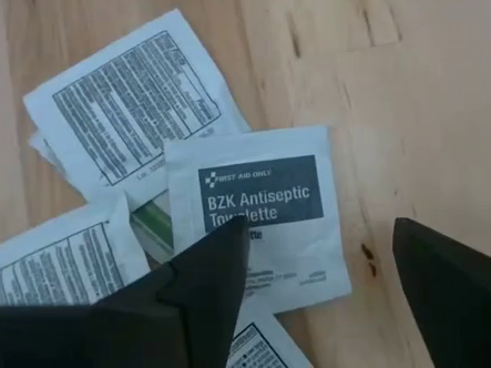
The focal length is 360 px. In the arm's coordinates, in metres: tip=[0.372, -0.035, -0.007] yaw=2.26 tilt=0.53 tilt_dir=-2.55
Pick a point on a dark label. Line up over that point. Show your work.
Dark label: pixel (266, 191)
Spot straight below the gripper: (319, 231)
Offset right in the picture ≈ -0.017 m
Offset up in the picture ≈ 0.013 m
Picture right, in the arm's axes = (cos(yaw), sin(yaw)) = (cos(2.26), sin(2.26)) = (-0.636, 0.772)
Picture up, in the arm's axes = (-sin(yaw), cos(yaw)) = (-0.772, -0.636)
Move = offset right × picture right + offset up × picture up = -0.017 × (-0.636, 0.772) + 0.013 × (-0.772, -0.636) = (0.001, -0.021) m
Target = tip + move = (0.372, -0.035) + (0.001, -0.021) = (0.373, -0.056) m
Distance to move = √(0.001² + (-0.021)²) = 0.021 m
Lined up already (within 0.02 m)? 0.021 ≥ 0.02, so no
